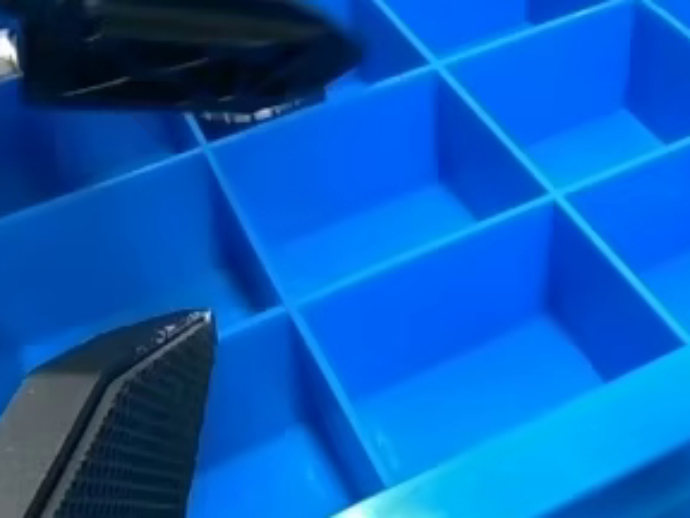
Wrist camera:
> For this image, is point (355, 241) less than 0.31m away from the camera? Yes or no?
yes
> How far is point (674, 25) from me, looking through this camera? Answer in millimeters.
214mm
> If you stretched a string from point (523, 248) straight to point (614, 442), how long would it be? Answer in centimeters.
6.8cm
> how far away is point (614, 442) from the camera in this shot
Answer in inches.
4.8in
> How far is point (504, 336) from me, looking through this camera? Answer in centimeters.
19.9cm
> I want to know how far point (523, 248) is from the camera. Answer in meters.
0.186m
